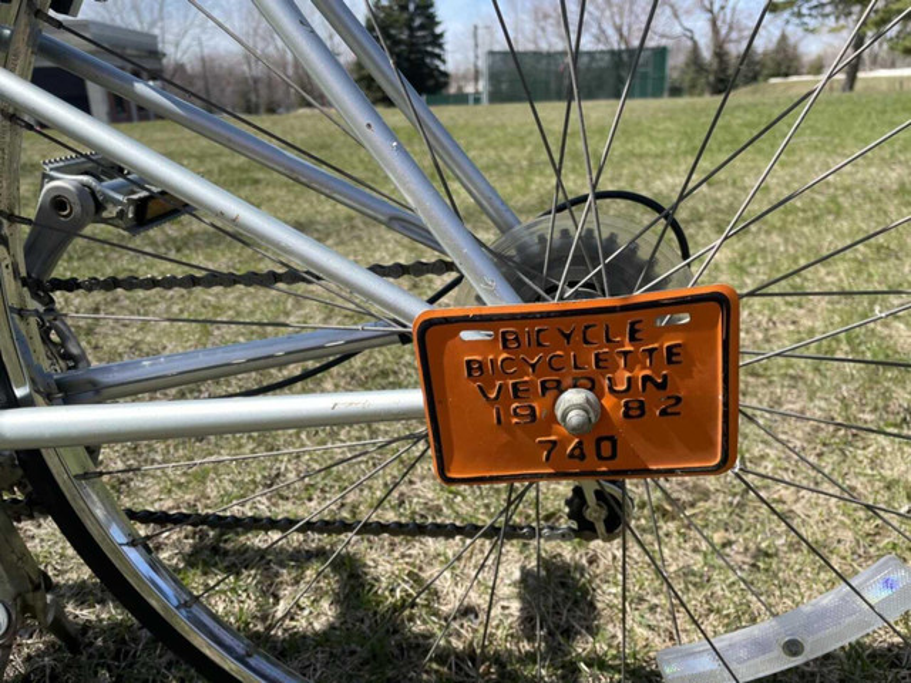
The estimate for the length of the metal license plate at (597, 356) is 144 mm.
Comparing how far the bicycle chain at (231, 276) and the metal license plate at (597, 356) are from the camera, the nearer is the metal license plate.
